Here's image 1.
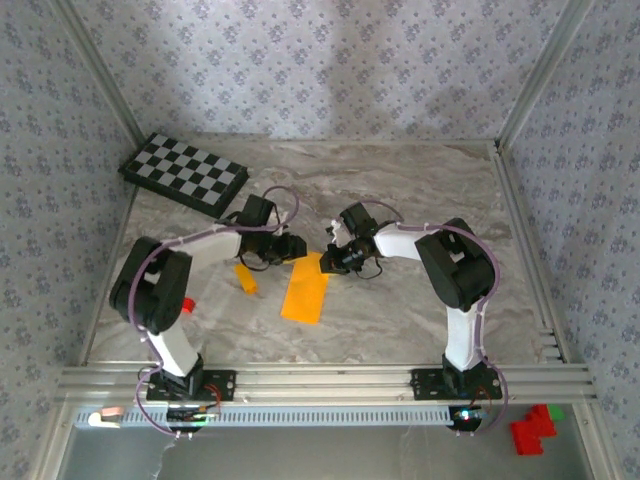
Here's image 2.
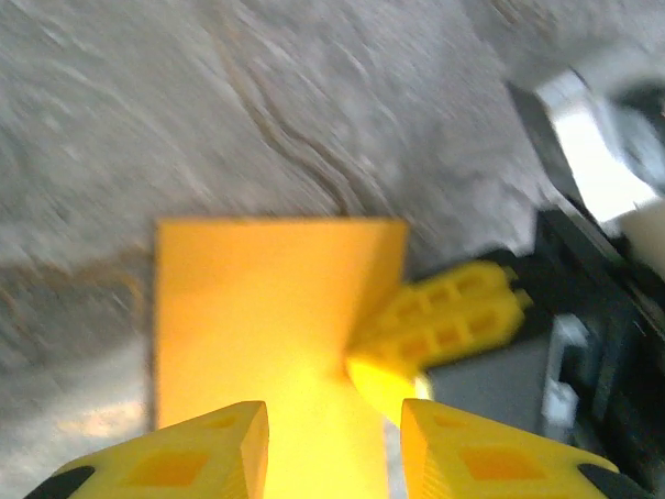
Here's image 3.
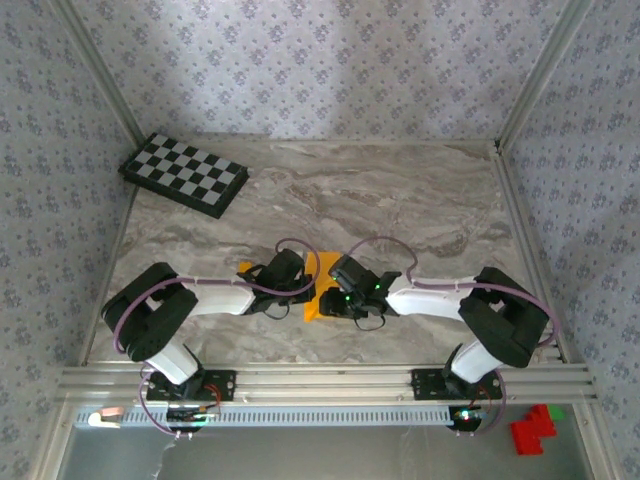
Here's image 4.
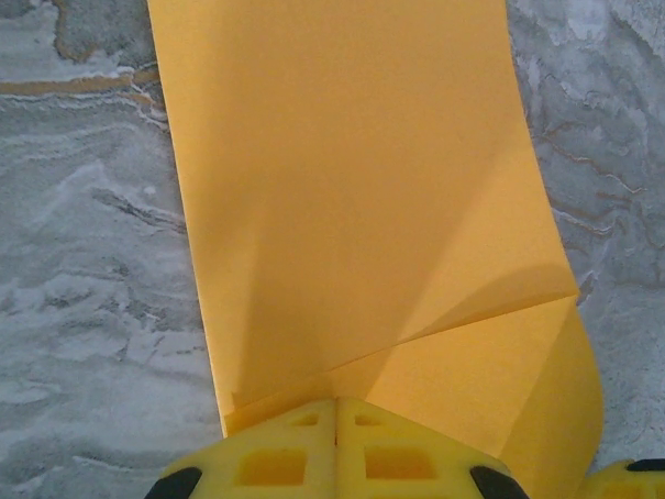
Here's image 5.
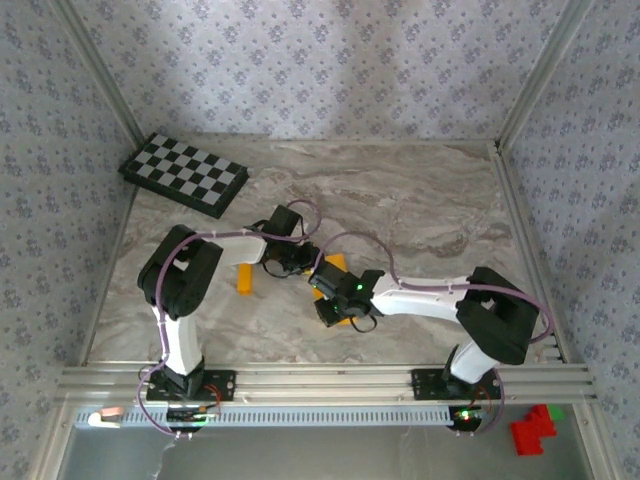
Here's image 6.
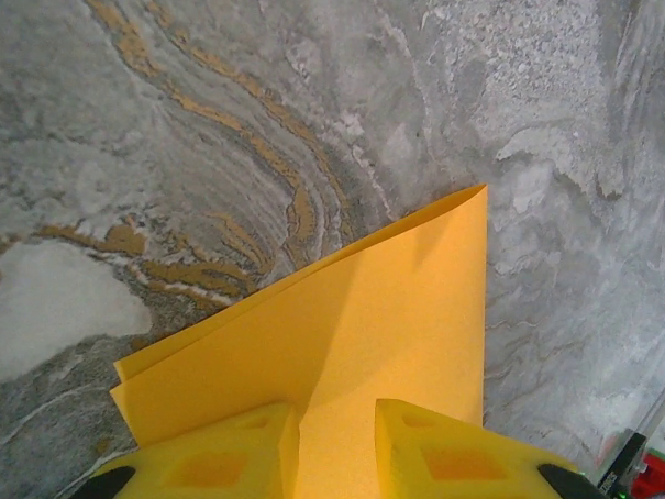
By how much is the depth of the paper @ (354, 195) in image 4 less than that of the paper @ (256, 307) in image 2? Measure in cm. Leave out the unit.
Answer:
3.5
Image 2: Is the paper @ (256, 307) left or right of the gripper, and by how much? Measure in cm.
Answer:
2.3 left
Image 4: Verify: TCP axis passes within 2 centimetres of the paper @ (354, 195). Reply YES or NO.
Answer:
NO
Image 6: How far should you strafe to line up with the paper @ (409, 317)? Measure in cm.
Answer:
1.9 right
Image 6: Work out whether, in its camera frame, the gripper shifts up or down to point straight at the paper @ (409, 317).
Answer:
up
